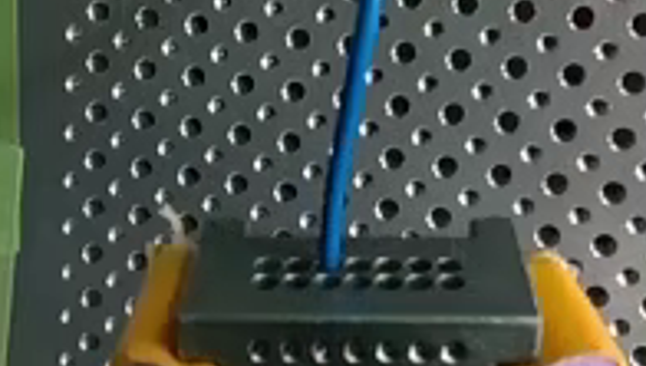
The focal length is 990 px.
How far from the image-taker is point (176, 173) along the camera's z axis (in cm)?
39.4

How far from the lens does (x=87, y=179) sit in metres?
0.405

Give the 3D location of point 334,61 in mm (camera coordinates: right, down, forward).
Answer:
(4, -45, 364)

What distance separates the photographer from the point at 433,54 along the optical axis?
35.5 centimetres

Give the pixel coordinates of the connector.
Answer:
[360, 314]

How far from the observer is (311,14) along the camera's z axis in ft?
1.185

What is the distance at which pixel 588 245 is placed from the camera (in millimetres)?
361

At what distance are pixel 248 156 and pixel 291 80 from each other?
3.5 centimetres

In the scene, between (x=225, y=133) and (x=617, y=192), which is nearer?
(x=617, y=192)

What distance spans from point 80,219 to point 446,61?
166 mm

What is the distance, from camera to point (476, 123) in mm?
358

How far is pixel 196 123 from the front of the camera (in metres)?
0.390

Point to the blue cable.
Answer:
(364, 14)

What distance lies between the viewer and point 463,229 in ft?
1.221

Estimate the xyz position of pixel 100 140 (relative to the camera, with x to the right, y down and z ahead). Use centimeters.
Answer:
(-8.9, -1.7, 39.8)

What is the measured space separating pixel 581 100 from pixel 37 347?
25.2cm

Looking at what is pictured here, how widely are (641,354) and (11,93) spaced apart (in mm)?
266
